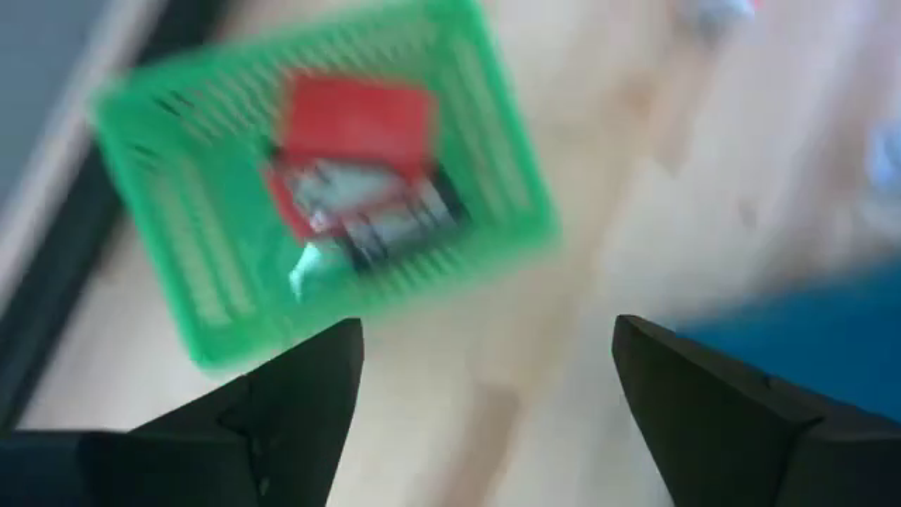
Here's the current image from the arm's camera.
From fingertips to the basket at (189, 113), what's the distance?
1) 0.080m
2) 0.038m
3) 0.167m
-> 3) 0.167m
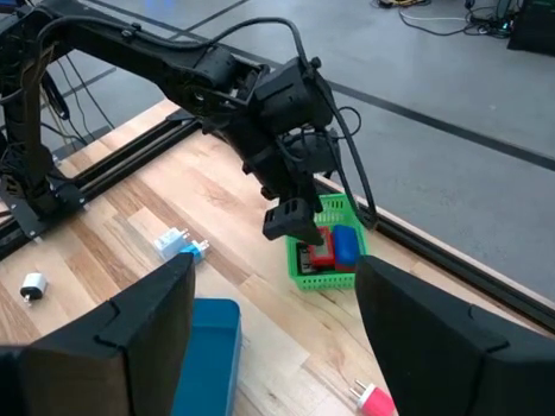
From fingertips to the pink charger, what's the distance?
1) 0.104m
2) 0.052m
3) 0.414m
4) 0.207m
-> 3) 0.414m
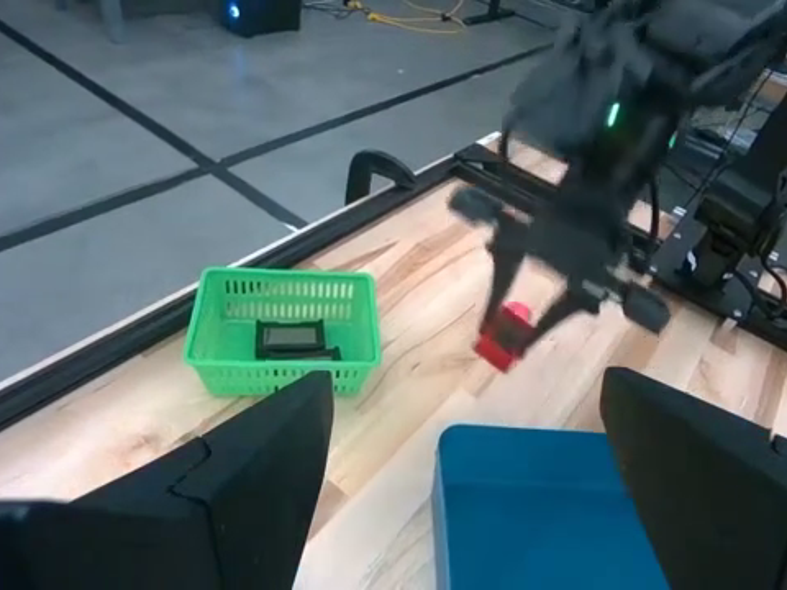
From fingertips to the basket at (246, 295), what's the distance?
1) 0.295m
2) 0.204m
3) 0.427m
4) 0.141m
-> 3) 0.427m
